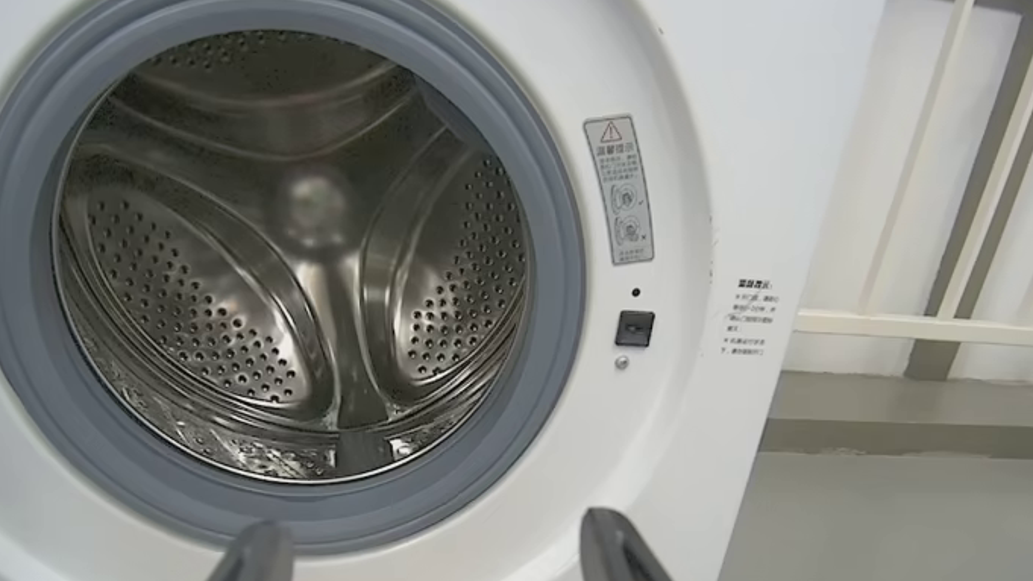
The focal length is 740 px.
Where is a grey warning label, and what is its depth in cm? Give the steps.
Location: (610, 129)
Edges: (607, 118), (637, 262)
Size in pixels = sqrt((637 - 607)**2 + (262 - 118)**2) = 147 px
Real size ~ 7.7 cm
Distance = focal length * real size / size in pixels = 740 * 7.7 / 147 = 38.8 cm
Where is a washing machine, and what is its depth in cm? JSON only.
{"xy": [172, 205], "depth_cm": 64.9}
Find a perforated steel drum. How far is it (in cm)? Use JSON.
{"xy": [293, 243], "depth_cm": 67.7}
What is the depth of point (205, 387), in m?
0.704
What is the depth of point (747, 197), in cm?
37.7
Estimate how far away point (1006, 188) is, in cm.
121.3
